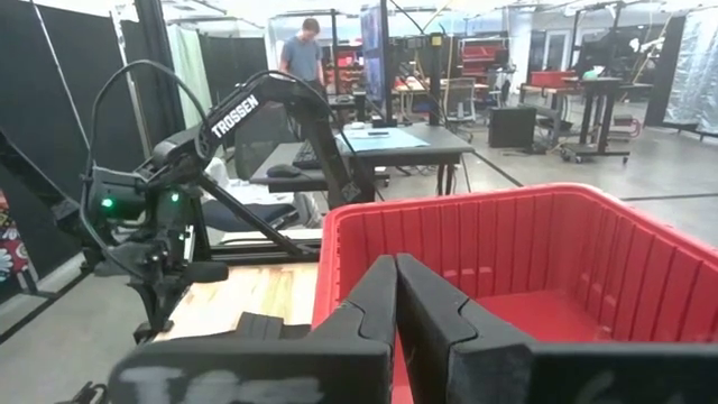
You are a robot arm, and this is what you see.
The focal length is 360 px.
[request] Between point (256, 347) and point (29, 82), which is at greater depth?
[reply] Point (29, 82)
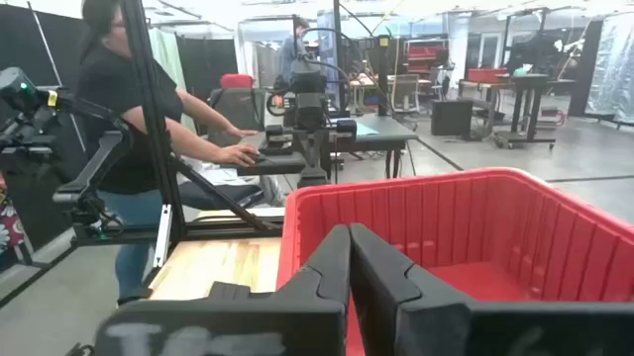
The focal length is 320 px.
[request] Between point (225, 277) and point (606, 90), which is at greater depth?
[reply] Point (606, 90)
